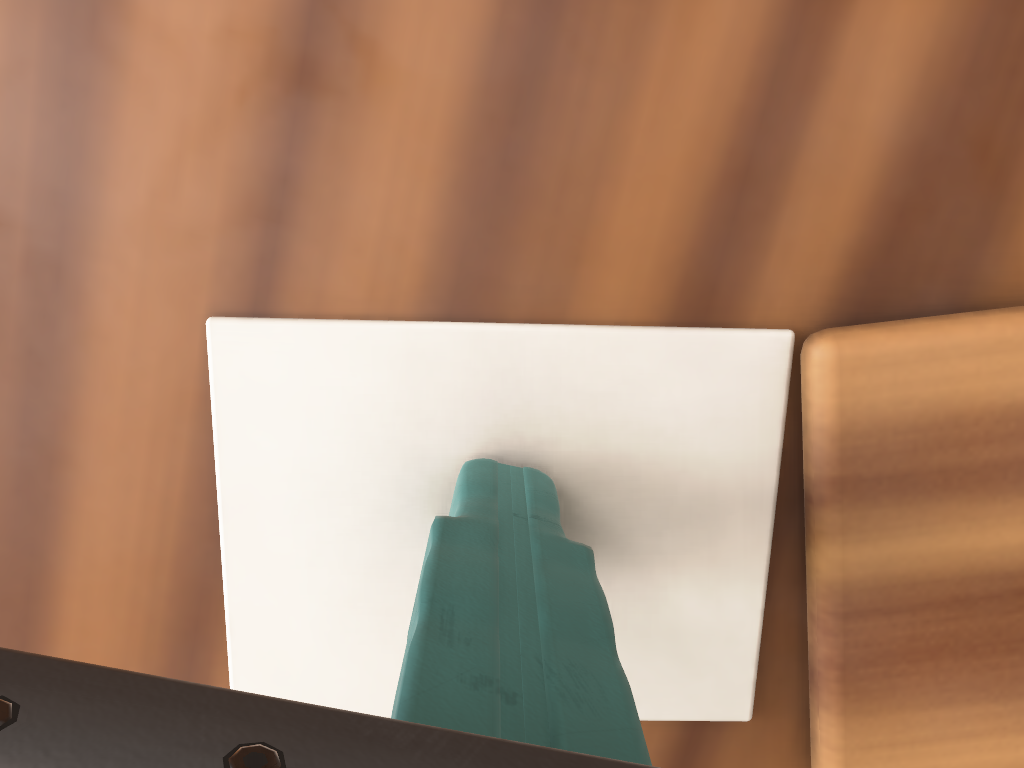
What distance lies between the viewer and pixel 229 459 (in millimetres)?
180

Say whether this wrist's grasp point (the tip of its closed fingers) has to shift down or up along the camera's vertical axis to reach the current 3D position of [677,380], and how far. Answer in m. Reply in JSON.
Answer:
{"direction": "up", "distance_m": 0.030}

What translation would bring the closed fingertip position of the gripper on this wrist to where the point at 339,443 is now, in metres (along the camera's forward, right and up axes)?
(-0.004, -0.036, 0.016)

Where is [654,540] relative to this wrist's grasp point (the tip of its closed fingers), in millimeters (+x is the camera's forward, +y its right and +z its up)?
(4, 37, -7)

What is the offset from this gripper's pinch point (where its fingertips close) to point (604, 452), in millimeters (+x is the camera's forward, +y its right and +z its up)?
(-2, 24, 14)

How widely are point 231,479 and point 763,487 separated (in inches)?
4.81

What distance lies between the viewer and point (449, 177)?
6.66 inches

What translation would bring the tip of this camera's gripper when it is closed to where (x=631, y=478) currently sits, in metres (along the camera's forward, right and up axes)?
(0.000, 0.031, 0.008)

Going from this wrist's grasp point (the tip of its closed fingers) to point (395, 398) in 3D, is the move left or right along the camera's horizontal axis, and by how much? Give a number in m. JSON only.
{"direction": "left", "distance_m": 0.023}

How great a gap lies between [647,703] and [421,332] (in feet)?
0.35

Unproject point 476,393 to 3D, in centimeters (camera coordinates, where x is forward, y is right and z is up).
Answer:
(17.8, -0.8, -0.2)

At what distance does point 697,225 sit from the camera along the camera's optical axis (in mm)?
173

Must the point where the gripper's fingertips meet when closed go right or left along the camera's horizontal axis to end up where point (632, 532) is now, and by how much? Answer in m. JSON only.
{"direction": "right", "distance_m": 0.031}

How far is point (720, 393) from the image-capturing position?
179 mm

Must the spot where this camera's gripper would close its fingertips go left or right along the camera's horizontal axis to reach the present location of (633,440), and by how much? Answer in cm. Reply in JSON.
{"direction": "right", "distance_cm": 3.1}

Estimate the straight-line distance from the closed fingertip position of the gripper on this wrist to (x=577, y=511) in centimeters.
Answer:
1.8

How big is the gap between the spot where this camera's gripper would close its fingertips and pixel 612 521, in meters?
0.03

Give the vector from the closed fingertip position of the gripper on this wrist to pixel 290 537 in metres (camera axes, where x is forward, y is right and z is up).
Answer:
(0.001, -0.048, -0.006)

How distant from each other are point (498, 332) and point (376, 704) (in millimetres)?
98

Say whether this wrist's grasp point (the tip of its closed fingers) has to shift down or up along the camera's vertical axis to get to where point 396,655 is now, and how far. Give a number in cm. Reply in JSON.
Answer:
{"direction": "down", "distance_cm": 3.6}
